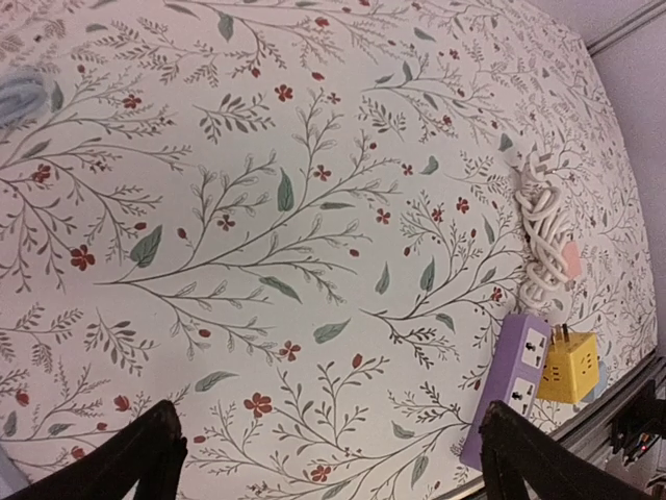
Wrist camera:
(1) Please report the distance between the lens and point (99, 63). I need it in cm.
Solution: 23.0 centimeters
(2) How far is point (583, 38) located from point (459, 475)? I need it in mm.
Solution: 915 millimeters
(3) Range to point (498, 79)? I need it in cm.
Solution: 40.0 centimeters
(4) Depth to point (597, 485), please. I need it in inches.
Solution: 1.8 inches
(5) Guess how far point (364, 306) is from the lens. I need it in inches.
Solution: 10.9 inches
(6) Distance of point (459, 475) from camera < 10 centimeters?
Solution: no
